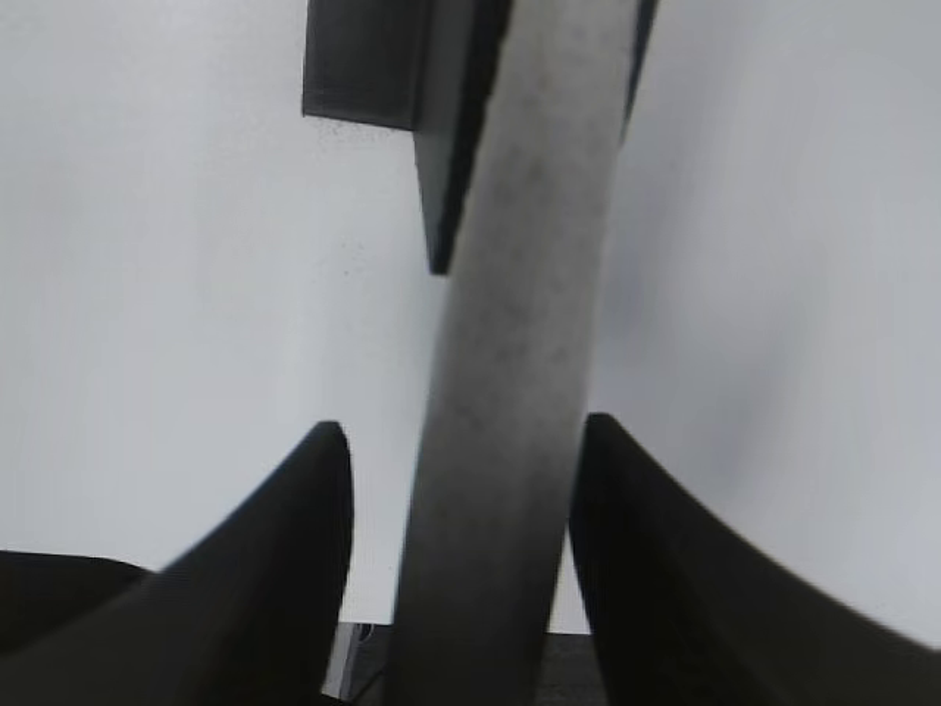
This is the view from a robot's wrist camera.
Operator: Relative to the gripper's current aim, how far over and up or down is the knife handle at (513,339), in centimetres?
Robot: Right: 0.5 centimetres, up: 3.9 centimetres
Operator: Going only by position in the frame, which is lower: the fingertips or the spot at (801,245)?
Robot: The fingertips
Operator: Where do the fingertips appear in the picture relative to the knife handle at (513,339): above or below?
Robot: Below
